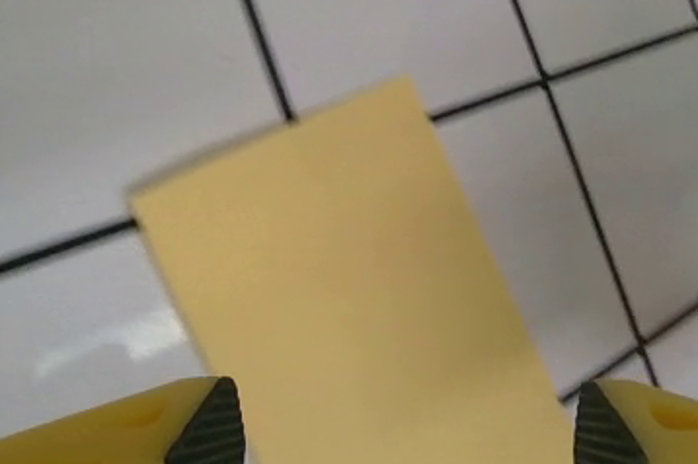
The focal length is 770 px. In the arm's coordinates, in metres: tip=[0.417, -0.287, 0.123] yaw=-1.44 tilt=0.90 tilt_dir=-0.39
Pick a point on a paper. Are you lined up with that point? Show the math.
Paper: at (320, 254)
Spot straight below the gripper: (161, 386)
Error right in the image ≈ 0.041 m
Error up in the image ≈ 0.034 m
Image right, in the arm's axes = (cos(yaw), sin(yaw)) = (cos(-1.44), sin(-1.44)) = (0.130, -0.991)
Image up, in the arm's axes = (-sin(yaw), cos(yaw)) = (0.991, 0.130)
Move = error right × image right + error up × image up = 0.041 × (0.130, -0.991) + 0.034 × (0.991, 0.130) = (0.039, -0.036) m
New position = tip + move = (0.417, -0.287) + (0.039, -0.036) = (0.456, -0.323) m
Distance to move = √(0.039² + (-0.036)²) = 0.053 m
Lined up (within 0.02 m)? 0.053 ≥ 0.02, so no
